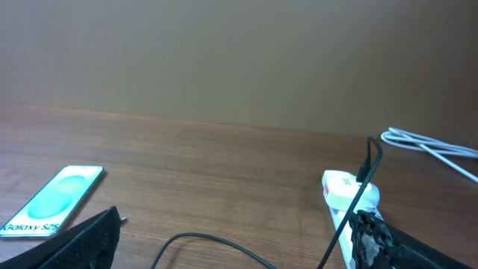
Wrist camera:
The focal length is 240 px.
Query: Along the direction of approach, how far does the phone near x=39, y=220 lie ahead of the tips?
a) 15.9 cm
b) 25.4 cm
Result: a
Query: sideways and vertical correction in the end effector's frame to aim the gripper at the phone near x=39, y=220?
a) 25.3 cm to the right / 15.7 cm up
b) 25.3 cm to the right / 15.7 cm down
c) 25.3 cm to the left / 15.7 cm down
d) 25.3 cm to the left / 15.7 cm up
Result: c
